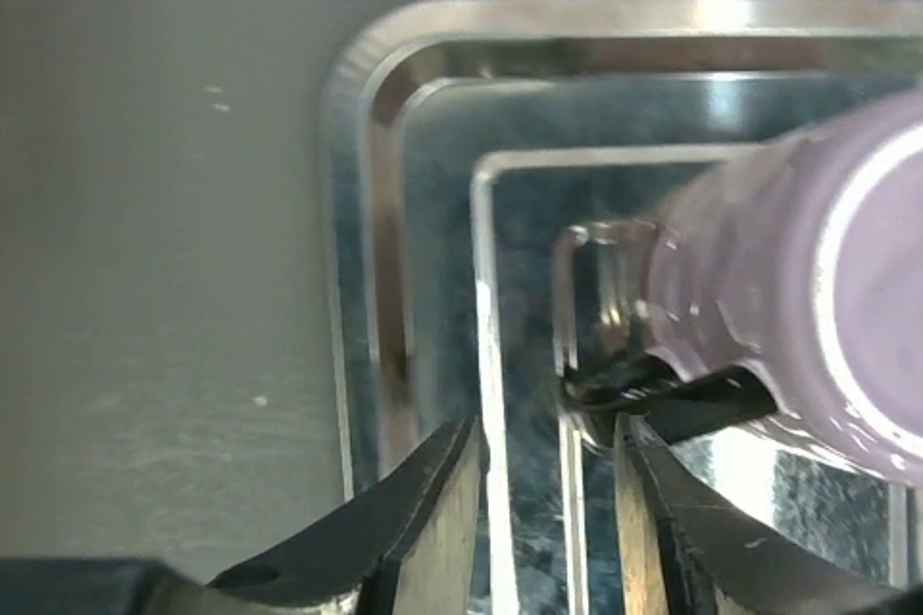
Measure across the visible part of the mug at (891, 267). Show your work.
Actual size ≈ 7.4 cm
Edge pixels: (881, 476), (901, 96)
Size in pixels = √((901 − 881)² + (476 − 96)²) = 381 px
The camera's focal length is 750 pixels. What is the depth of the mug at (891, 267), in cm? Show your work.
Depth = focal length × actual size ÷ size in pixels = 750 × 7.4 ÷ 381 = 14.6 cm
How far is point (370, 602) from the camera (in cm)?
6.5
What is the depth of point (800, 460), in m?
0.237
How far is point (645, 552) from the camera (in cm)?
9.1
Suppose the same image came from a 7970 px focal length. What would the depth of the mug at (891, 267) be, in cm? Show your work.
Depth = focal length × actual size ÷ size in pixels = 7970 × 7.4 ÷ 381 = 154.8 cm
